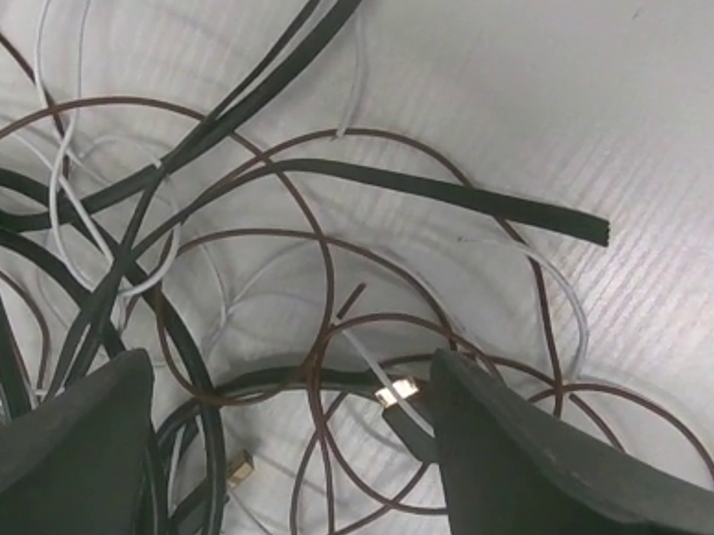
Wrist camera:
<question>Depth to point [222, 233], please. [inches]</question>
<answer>8.8</answer>
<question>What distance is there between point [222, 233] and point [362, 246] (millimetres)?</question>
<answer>43</answer>
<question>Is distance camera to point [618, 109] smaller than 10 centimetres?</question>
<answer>no</answer>
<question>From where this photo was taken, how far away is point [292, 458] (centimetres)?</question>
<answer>22.8</answer>
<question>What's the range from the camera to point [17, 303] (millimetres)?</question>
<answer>236</answer>
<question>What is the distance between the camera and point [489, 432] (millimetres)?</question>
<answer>107</answer>
